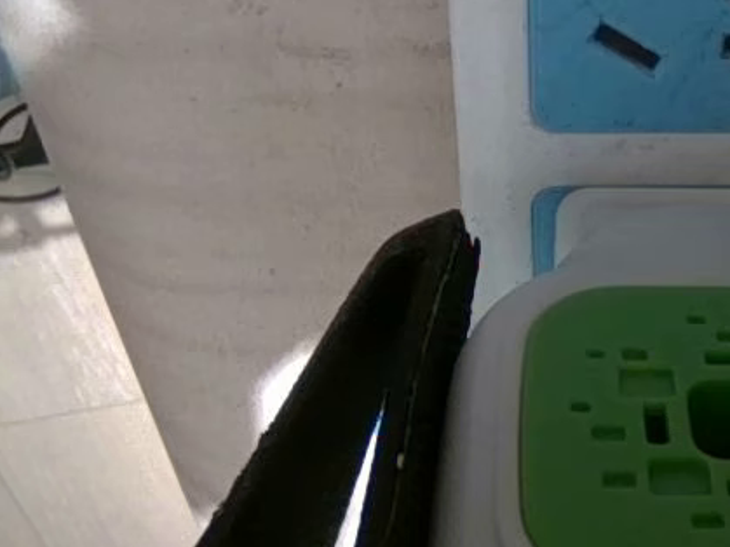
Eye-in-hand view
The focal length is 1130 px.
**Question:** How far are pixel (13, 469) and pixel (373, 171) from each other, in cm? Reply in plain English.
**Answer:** The distance of pixel (13, 469) from pixel (373, 171) is about 120.5 centimetres.

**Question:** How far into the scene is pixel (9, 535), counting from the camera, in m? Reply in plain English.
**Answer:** Relative to the camera, pixel (9, 535) sits at a depth of 1.389 metres.

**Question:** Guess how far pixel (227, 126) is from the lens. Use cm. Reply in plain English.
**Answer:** The camera sees pixel (227, 126) at a depth of 21.4 centimetres.

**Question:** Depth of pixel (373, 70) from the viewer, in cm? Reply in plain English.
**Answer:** The z-distance from the camera to pixel (373, 70) is 20.3 centimetres.

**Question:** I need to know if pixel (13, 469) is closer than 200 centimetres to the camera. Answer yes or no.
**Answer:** Yes.

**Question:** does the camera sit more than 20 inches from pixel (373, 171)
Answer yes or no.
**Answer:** No.

